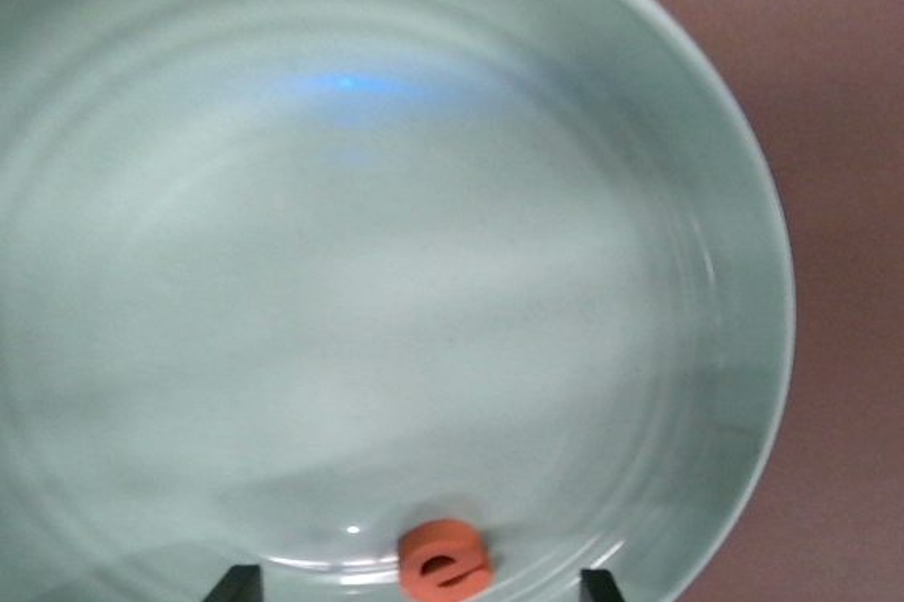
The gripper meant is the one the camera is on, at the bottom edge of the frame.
The pale mint-green plate at 720,265 sits 11 cm from the gripper's fingertips.
